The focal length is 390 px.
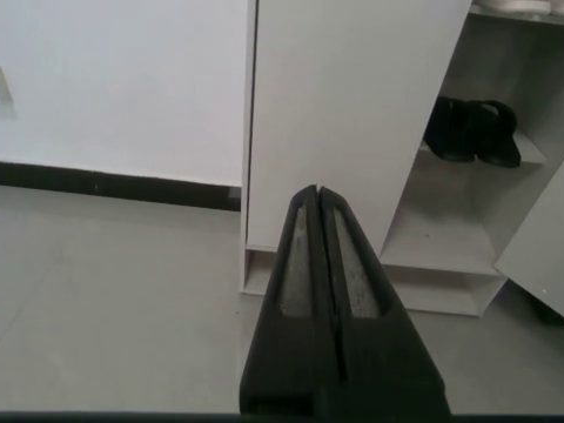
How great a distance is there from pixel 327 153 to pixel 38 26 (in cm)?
61.2

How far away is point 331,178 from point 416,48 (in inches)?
8.25

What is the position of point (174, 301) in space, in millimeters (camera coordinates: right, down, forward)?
(-212, 177, 757)

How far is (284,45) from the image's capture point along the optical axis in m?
0.46

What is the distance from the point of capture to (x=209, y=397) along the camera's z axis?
64.2 centimetres

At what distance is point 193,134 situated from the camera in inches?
33.42

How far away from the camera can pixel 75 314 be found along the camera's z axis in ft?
2.35

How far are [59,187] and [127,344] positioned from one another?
480mm

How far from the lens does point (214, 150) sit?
87.1 cm

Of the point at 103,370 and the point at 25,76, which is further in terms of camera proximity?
the point at 25,76

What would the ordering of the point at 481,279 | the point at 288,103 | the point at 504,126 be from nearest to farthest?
the point at 288,103 < the point at 504,126 < the point at 481,279

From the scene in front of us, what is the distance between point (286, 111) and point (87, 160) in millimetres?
599

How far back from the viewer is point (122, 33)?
2.390 feet

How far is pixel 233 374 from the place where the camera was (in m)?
0.67

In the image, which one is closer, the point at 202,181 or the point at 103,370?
the point at 103,370

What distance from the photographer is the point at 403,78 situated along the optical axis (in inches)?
19.24

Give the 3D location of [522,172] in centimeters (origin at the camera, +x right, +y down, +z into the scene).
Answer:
(42.9, -7.0, 68.0)

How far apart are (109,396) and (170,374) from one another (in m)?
0.10

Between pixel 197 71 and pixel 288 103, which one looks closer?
pixel 288 103

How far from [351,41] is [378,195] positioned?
24.2cm

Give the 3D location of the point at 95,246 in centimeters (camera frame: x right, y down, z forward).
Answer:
(-40.7, 7.6, 84.1)

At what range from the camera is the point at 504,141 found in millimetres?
624

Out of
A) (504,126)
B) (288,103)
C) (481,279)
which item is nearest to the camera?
(288,103)
